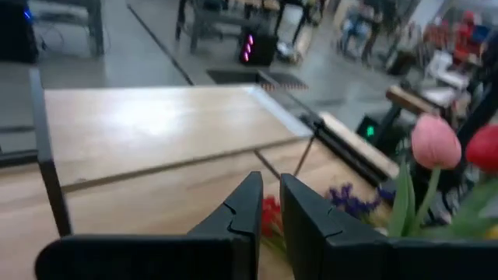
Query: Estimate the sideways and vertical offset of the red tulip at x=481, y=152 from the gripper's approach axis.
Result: Right 20.9 centimeters, then down 3.4 centimeters.
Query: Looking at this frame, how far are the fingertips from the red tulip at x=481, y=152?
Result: 24.5 centimeters.
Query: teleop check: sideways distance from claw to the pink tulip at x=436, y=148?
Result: Right 13.8 centimeters.
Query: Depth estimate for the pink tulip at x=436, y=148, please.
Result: 19.9 centimeters.
